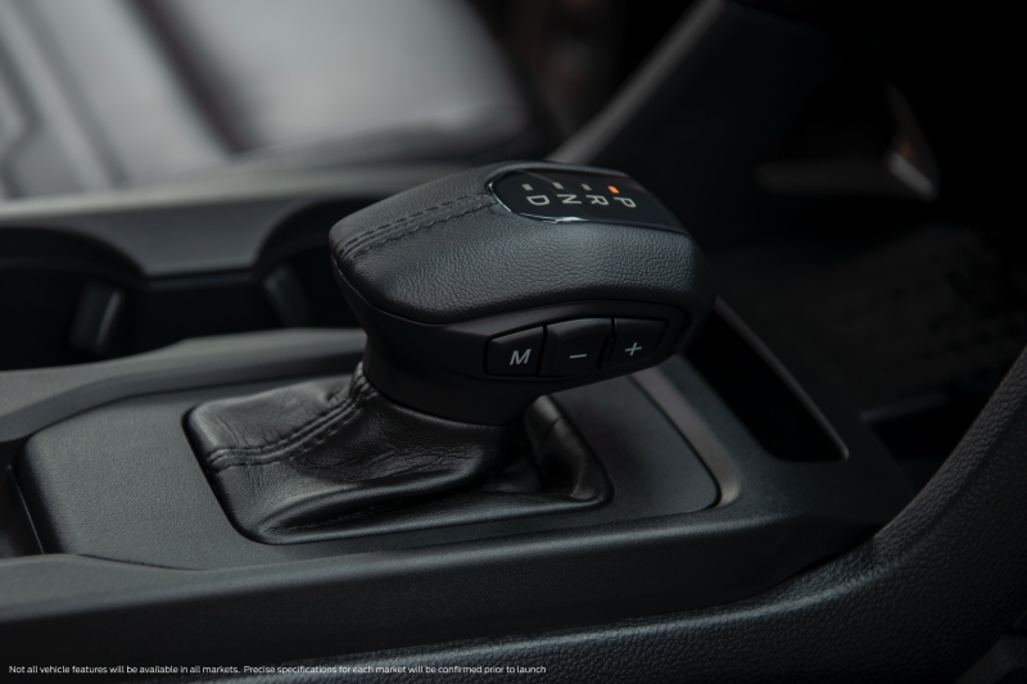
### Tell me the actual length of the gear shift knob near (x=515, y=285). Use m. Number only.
0.100

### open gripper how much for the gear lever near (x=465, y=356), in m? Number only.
0.104

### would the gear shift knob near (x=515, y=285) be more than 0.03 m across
yes

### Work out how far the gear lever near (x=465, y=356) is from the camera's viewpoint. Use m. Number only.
0.407

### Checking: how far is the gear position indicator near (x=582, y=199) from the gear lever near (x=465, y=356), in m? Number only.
0.060

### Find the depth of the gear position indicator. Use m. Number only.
0.429

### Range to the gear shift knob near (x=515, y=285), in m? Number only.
0.403

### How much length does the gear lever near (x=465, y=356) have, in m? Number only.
0.151

